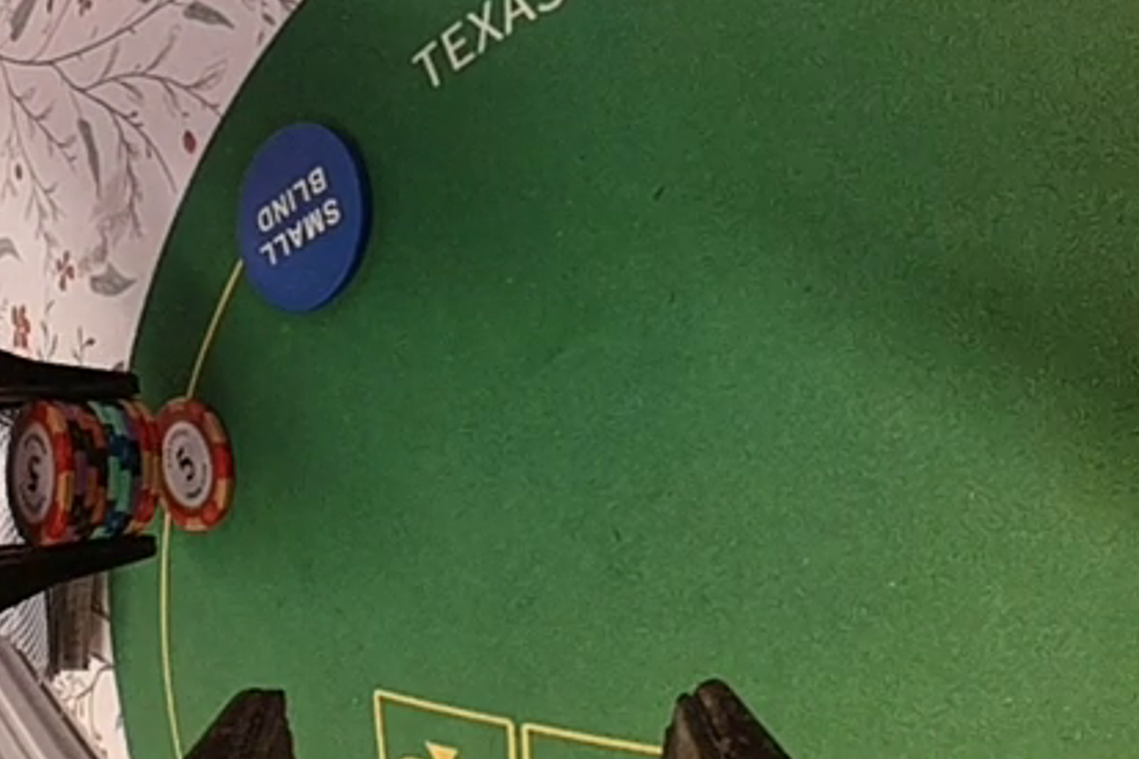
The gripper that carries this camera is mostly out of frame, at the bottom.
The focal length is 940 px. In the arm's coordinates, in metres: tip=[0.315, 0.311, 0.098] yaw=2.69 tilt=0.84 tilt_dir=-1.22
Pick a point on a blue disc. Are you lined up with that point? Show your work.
Blue disc: pixel (306, 193)
Where the gripper would land, going straight down: (769, 567)
Error right in the picture ≈ -0.115 m
Error up in the picture ≈ 0.082 m
Picture right, in the arm's axes = (cos(yaw), sin(yaw)) = (cos(2.69), sin(2.69)) = (-0.900, 0.436)
Picture up, in the arm's axes = (-sin(yaw), cos(yaw)) = (-0.436, -0.900)
Move = error right × picture right + error up × picture up = -0.115 × (-0.900, 0.436) + 0.082 × (-0.436, -0.900) = (0.068, -0.124) m
New position = tip + move = (0.315, 0.311) + (0.068, -0.124) = (0.383, 0.187) m
Length of the move = √(0.068² + (-0.124)²) = 0.141 m
Lined up (within 0.02 m)? 0.141 ≥ 0.02, so no
